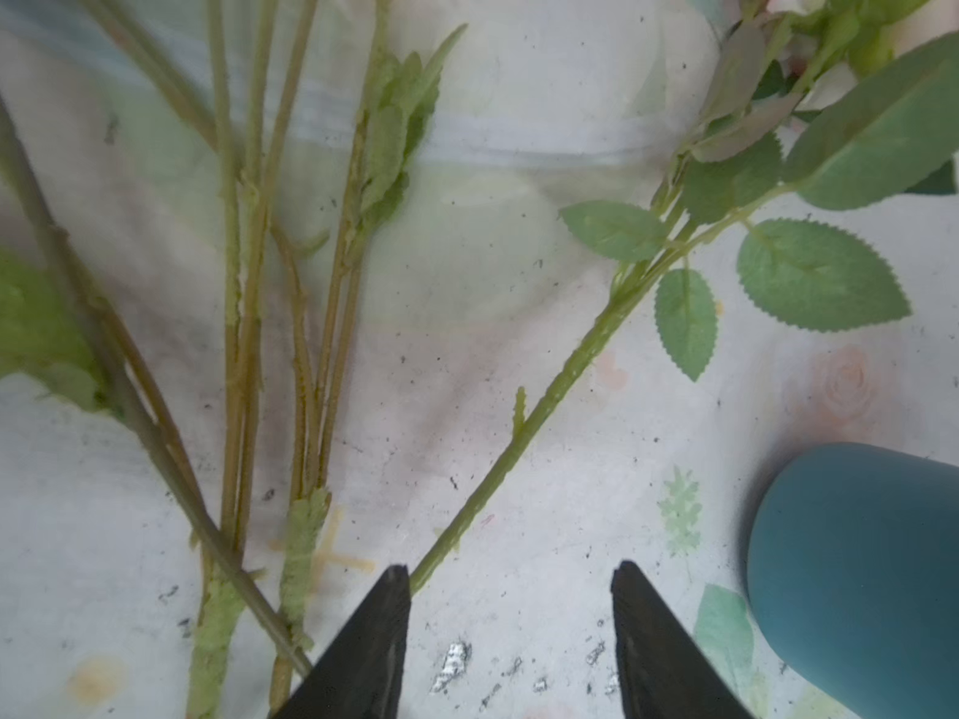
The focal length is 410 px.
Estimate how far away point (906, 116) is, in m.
0.10
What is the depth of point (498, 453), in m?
0.15
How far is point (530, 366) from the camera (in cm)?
15.5
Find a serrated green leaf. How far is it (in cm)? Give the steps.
Position in the image: (881, 139)
Edges: (885, 67), (952, 155)
Size in pixels = sqrt((952 - 885)**2 + (155 - 67)**2) = 111 px
True size ~ 2.7 cm
Depth = focal length * true size / size in pixels = 410 * 2.7 / 111 = 10.0 cm
